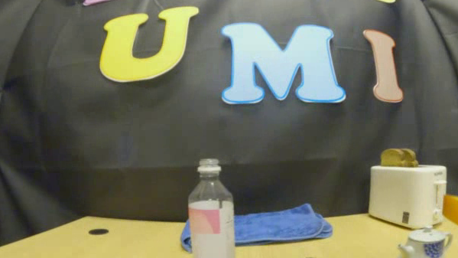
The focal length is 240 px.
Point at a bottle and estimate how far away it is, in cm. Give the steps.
Pixel: (210, 199)
Edge pixels: (189, 224), (233, 222)
Size in pixels = √((233 − 189)² + (224 − 222)²) = 44 px
Physical size ≈ 6.1 cm
Distance from the camera = focal length × physical size / size in pixels = 240 × 6.1 / 44 = 33.3 cm
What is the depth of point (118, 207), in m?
0.684
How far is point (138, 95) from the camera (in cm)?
66.7
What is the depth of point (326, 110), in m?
0.695
